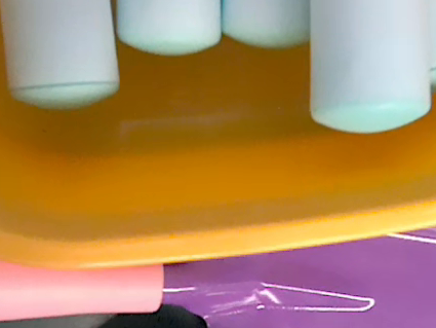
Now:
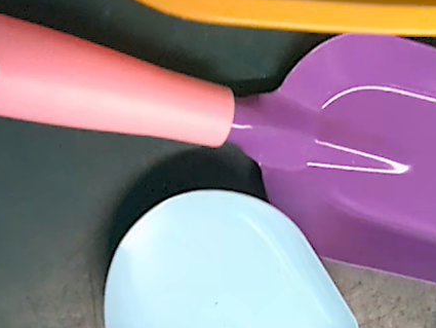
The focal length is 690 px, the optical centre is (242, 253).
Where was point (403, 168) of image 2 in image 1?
[367, 303]
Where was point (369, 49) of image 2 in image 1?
hidden
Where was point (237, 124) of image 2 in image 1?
[171, 290]
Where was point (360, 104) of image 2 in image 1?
[309, 254]
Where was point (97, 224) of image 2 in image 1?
out of view
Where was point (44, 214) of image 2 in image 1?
out of view
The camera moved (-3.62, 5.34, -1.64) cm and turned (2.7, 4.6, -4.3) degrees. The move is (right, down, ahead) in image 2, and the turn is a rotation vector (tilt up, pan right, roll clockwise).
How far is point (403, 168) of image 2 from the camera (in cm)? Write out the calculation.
Match in image 1: (367, 303)
Lens distortion: small, but non-square pixels can throw off triangulation
Estimated depth ≈ 22.9 cm
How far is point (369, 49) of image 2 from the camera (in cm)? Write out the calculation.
Match in image 1: hidden, so can't triangulate
Estimated depth ≈ 21.4 cm
